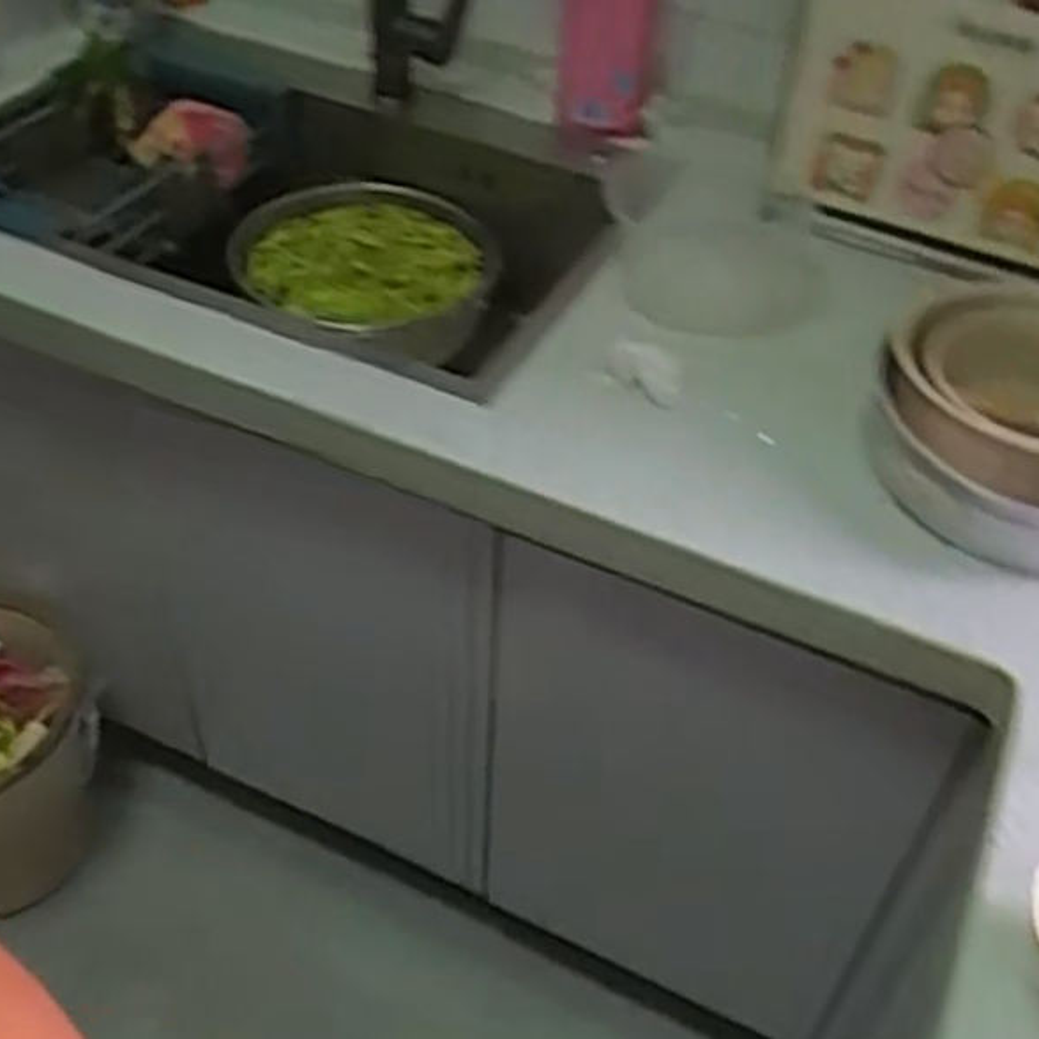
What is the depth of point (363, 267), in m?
1.15
